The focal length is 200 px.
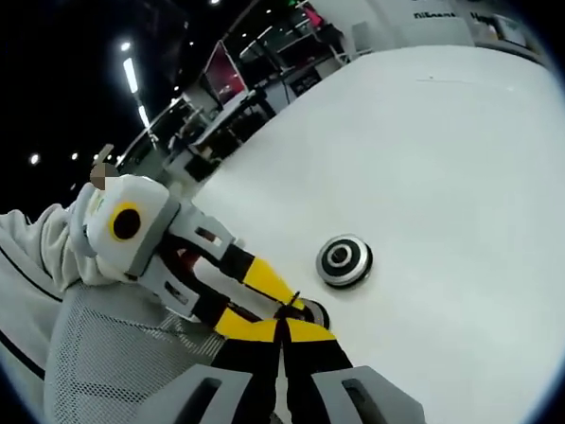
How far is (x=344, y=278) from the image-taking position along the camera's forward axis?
0.13m

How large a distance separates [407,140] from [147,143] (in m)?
4.87

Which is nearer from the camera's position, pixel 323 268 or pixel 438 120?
pixel 323 268

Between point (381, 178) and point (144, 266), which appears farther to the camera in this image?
point (381, 178)

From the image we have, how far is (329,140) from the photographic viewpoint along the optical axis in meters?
0.31

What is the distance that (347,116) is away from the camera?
13.16 inches

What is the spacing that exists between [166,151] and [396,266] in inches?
183.19

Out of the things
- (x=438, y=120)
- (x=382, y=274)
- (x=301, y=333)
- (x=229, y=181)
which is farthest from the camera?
(x=229, y=181)

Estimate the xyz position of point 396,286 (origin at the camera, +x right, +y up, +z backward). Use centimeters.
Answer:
(8.2, -5.3, -12.0)

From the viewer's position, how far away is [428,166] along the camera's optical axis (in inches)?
6.49

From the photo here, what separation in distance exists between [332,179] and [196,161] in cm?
377.8

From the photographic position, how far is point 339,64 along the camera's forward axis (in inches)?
72.61

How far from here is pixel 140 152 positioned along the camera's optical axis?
3582 millimetres

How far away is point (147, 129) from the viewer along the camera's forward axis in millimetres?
3441

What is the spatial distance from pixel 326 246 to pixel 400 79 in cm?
46.0

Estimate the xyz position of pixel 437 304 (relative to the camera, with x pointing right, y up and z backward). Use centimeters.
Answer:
(10.3, -6.0, -9.2)

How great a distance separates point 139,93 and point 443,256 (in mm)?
4737

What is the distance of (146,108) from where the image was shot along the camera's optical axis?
10.520 feet

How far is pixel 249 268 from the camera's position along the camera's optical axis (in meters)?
0.13

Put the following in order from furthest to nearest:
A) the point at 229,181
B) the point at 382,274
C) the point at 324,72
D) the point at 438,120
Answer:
the point at 324,72, the point at 229,181, the point at 438,120, the point at 382,274

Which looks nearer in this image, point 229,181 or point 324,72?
point 229,181

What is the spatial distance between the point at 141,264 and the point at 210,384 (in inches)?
4.92

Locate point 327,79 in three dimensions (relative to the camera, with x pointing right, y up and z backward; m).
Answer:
(0.181, 0.538, -0.661)
